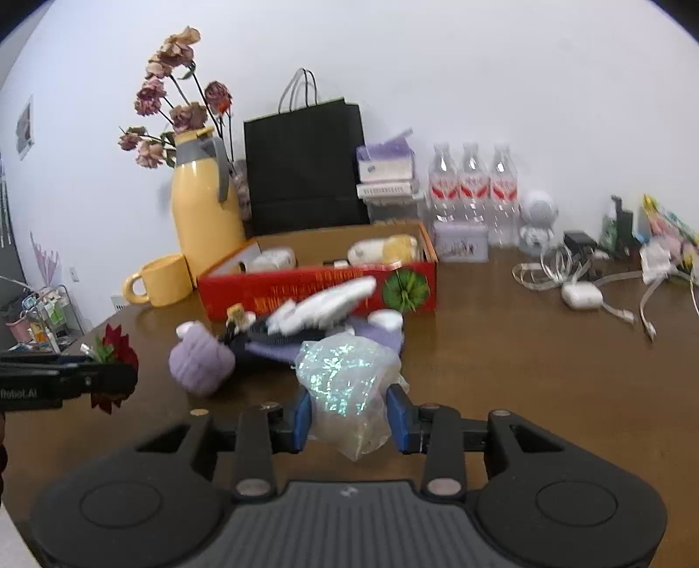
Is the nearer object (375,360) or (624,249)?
(375,360)

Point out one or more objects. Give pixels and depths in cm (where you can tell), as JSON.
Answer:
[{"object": "earbud case", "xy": [581, 295], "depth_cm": 35.5}, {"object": "open red box", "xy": [323, 282]}, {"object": "crinkly iridescent plastic bag", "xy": [347, 372], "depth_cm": 12.7}, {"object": "lilac fluffy band", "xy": [201, 361]}]

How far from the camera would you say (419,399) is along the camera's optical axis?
26.3cm

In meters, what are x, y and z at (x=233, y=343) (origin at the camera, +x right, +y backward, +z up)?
(-0.123, -0.320, -0.032)

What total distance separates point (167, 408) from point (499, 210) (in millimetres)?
641

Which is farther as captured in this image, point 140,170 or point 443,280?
point 140,170

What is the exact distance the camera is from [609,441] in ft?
0.58

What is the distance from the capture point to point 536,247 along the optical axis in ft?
1.89

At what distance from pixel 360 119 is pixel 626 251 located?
62.4cm

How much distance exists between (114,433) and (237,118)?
0.74m

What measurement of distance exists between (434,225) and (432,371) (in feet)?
1.20

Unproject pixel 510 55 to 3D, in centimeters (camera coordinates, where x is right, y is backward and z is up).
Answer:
(32.4, -44.7, 52.5)

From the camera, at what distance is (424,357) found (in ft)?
1.04

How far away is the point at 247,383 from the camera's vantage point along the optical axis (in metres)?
0.31

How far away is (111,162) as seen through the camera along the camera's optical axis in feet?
2.80

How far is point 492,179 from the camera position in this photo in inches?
22.12

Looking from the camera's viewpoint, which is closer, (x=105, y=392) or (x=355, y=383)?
(x=355, y=383)

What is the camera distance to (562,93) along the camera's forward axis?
45.0cm
